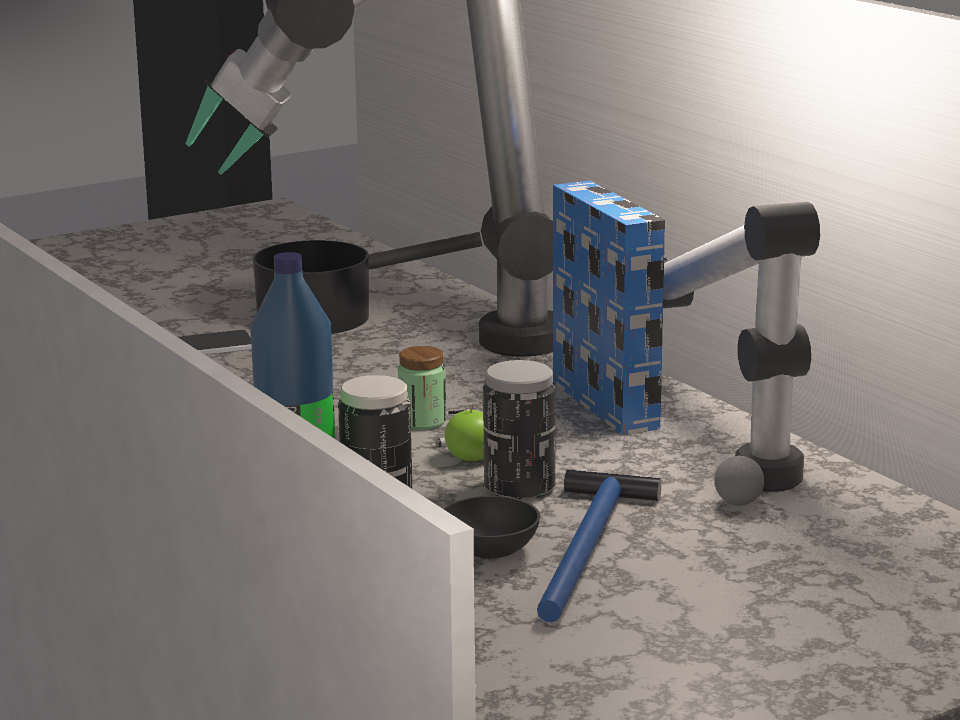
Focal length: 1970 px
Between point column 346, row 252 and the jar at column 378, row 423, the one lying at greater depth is point column 346, row 252.
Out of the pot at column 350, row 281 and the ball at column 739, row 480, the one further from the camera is the pot.
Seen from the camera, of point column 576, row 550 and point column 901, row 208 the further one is point column 901, row 208.
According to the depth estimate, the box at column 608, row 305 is 2.44 metres from the camera.
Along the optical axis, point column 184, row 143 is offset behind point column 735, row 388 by 2.52 metres.
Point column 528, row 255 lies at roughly 2.70 metres from the camera.
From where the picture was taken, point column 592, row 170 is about 3.00 metres away.
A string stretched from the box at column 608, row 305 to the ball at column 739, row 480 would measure 0.33 metres.
